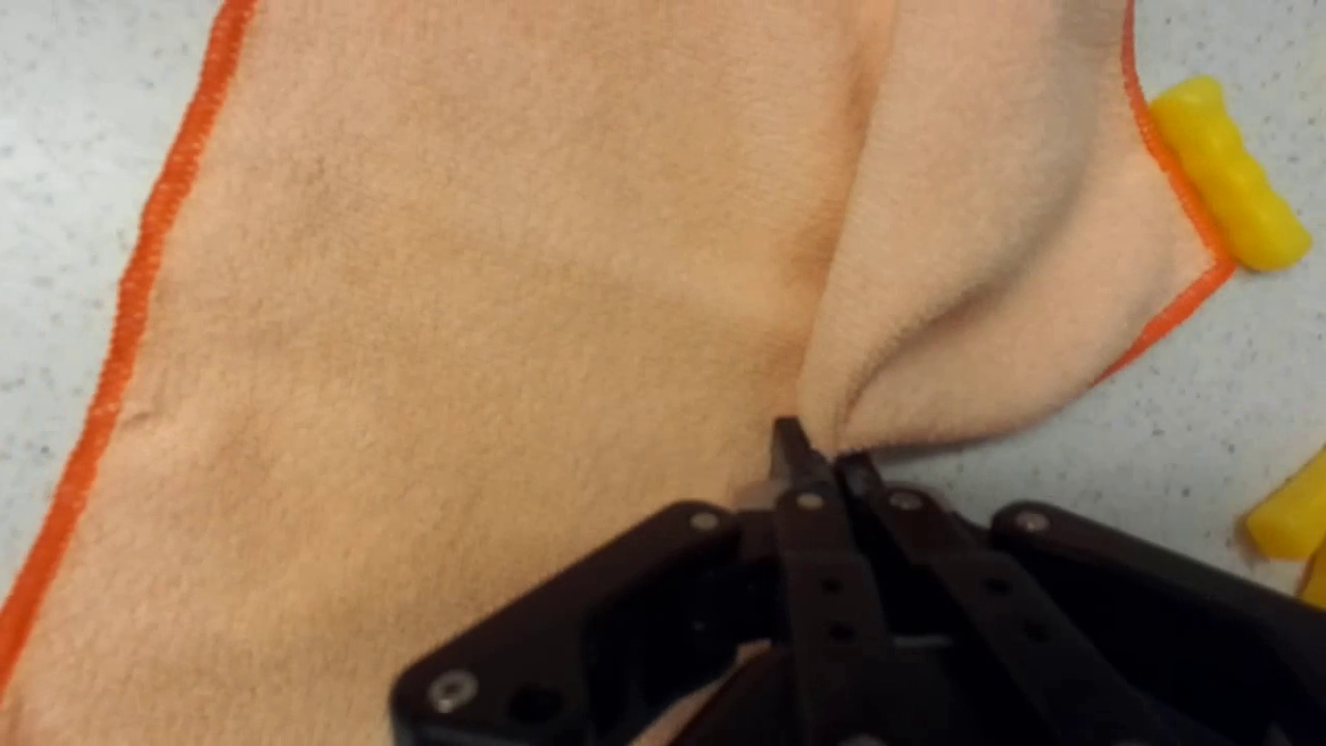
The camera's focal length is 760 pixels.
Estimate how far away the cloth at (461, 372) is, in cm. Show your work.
Real size ≈ 21.6 cm
Endpoints: (105, 372), (1104, 372)
Size in pixels = 1104 − 105 = 999 px
Depth = focal length × real size / size in pixels = 760 × 21.6 / 999 = 16.4 cm
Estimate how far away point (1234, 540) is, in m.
0.20
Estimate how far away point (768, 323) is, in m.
0.17
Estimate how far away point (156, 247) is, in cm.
15.1
